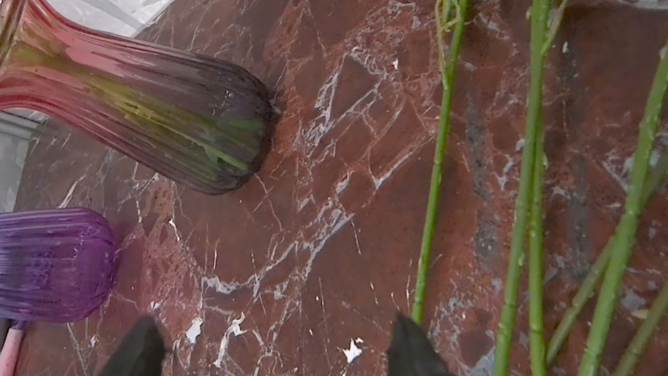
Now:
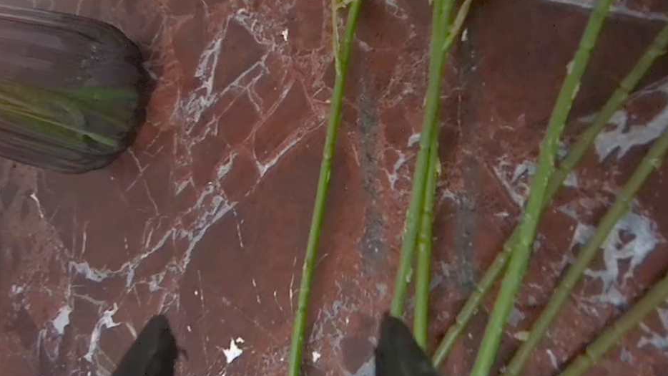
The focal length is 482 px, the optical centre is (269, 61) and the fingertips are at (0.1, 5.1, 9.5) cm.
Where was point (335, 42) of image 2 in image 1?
[442, 64]
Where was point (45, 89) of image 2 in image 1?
[194, 113]
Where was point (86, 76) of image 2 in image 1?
[226, 105]
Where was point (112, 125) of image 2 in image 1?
[244, 150]
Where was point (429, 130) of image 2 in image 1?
[533, 126]
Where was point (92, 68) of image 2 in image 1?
[231, 99]
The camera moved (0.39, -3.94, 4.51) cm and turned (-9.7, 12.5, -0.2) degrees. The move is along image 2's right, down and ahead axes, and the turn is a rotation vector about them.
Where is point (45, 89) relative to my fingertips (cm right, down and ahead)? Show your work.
Same point in image 1: (194, 113)
Lens distortion: small
Without the rotation = (194, 113) rotated by (9.7, -12.5, 0.2) degrees = (81, 31)
Disparity in y = 31 - 89 = -58 px
Pixels from centre = 31 - 61 = -30 px
Depth = (focal length · move down - pixels from centre · move ahead) / disparity = (482 · (-3.94) - (-30) · 4.51) / (-58) = (-1899.08 - (-135.3)) / (-58) = -1763.78 / (-58) = 30.4 cm
Right of the camera ≈ -14.0 cm
Down from the camera ≈ 1.6 cm
Offset = (right, down, depth) - fingertips = (-14.0, 1.6, 30.4) - (0.1, 5.1, 9.5) = (-14.1, -3.5, 20.9) cm
Between the fingers? no
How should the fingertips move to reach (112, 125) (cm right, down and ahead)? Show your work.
Same point in image 1: (244, 150)
Lens distortion: small
Without the rotation = (244, 150) rotated by (9.7, -12.5, 0.2) degrees = (137, 68)
Disparity in y = 68 - 125 = -57 px
Pixels from centre = 68 - 61 = 7 px
Depth = (focal length · move down - pixels from centre · move ahead) / disparity = (482 · (-3.94) - 7 · 4.51) / (-57) = (-1899.08 - 31.57) / (-57) = -1930.65 / (-57) = 33.9 cm
Right of the camera ≈ -11.0 cm
Down from the camera ≈ 4.2 cm
Offset = (right, down, depth) - fingertips = (-11.0, 4.2, 33.9) - (0.1, 5.1, 9.5) = (-11.1, -0.9, 24.4) cm
Between the fingers? no
